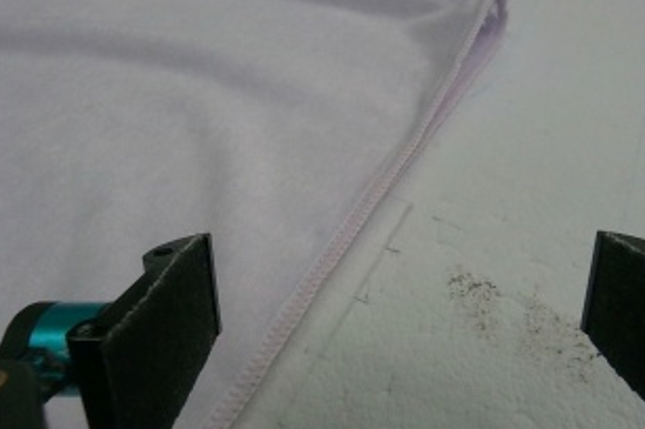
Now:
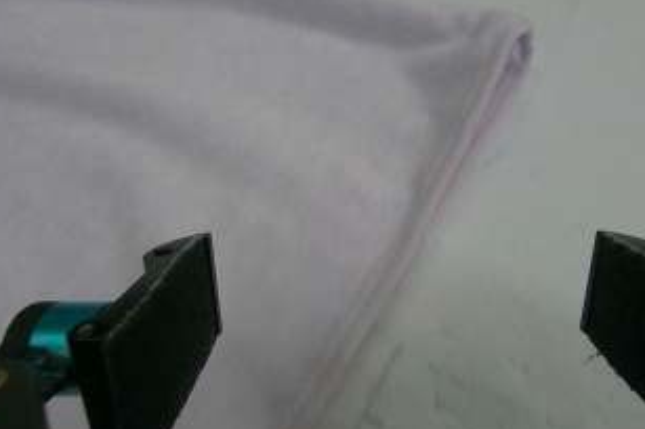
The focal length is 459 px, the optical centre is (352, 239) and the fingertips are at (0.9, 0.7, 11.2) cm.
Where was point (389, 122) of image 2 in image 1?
[398, 66]
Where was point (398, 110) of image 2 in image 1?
[404, 58]
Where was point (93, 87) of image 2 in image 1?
[165, 44]
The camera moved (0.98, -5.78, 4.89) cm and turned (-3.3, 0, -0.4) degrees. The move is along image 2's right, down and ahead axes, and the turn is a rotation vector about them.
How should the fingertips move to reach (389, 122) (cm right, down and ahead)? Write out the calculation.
Same point in image 1: (398, 66)
Lens distortion: small
With the camera's turn undone = (398, 66) rotated by (3.3, 0, 0.4) degrees = (400, 35)
Parallax in y = 35 - 122 = -87 px
Pixels from centre = 35 - 239 = -204 px
Depth = (focal length × move down - pixels from centre × move ahead) / parallax = (459 × (-5.78) - (-204) × 4.89) / (-87) = (-2653.02 - (-997.56)) / (-87) = -1655.46 / (-87) = 19.0 cm
Right of the camera = (x - centre x) × depth / focal length = (389 - 352) × 19.0 / 459 = 1.5 cm
Down from the camera = (y - centre y) × depth / focal length = (122 - 239) × 19.0 / 459 = -4.8 cm
From the fingertips = (right, down, depth) - fingertips = (1.5, -4.8, 19.0) - (0.9, 0.7, 11.2) = (0.6, -5.5, 7.8) cm
Between the fingers? no
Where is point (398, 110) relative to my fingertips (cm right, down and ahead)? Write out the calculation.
Same point in image 1: (404, 58)
Lens distortion: small
With the camera's turn undone = (404, 58) rotated by (3.3, 0, 0.4) degrees = (407, 27)
Parallax in y = 27 - 110 = -83 px
Pixels from centre = 27 - 239 = -212 px
Depth = (focal length × move down - pixels from centre × move ahead) / parallax = (459 × (-5.78) - (-212) × 4.89) / (-83) = (-2653.02 - (-1036.68)) / (-83) = -1616.34 / (-83) = 19.5 cm
Right of the camera = (x - centre x) × depth / focal length = (398 - 352) × 19.5 / 459 = 2.0 cm
Down from the camera = (y - centre y) × depth / focal length = (110 - 239) × 19.5 / 459 = -5.5 cm
From the fingertips = (right, down, depth) - fingertips = (2.0, -5.5, 19.5) - (0.9, 0.7, 11.2) = (1.1, -6.2, 8.3) cm
Between the fingers? no
